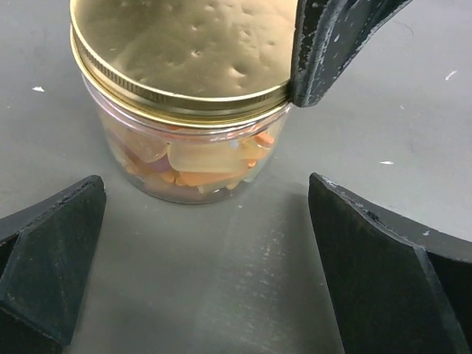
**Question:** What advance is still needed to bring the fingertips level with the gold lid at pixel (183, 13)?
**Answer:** 0.017 m more.

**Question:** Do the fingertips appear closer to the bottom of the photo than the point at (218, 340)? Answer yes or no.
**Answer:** No.

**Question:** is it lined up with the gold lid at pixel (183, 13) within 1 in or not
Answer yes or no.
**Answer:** No.

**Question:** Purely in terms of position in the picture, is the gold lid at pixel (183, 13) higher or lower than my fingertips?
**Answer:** The gold lid at pixel (183, 13) is higher in the picture.

